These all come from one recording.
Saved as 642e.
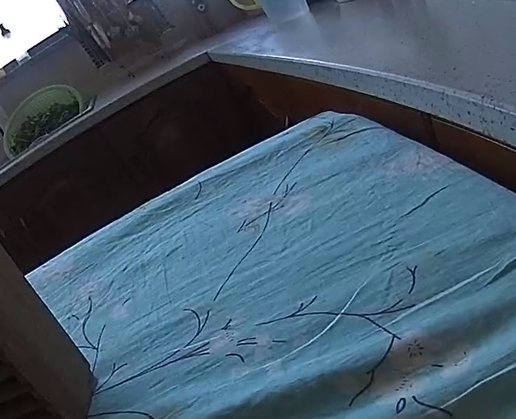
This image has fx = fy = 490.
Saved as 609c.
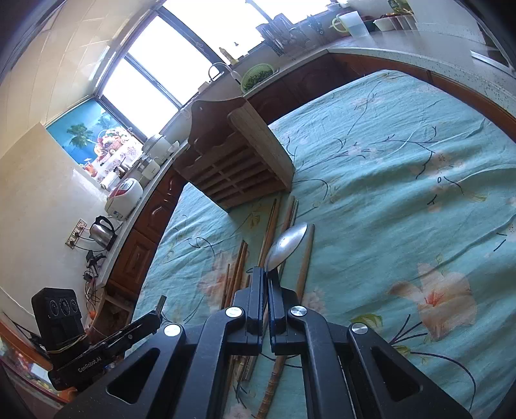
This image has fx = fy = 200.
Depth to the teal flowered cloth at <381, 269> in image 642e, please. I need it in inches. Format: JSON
{"value_in": 11.4}
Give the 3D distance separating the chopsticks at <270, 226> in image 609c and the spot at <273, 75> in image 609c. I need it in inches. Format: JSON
{"value_in": 43.5}
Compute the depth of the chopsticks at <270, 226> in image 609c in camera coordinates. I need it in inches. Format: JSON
{"value_in": 9.7}
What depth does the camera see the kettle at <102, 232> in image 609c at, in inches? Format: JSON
{"value_in": 40.1}
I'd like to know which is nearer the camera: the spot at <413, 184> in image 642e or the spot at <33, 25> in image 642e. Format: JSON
{"value": "spot at <413, 184> in image 642e"}
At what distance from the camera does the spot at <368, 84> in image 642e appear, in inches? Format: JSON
{"value_in": 19.0}
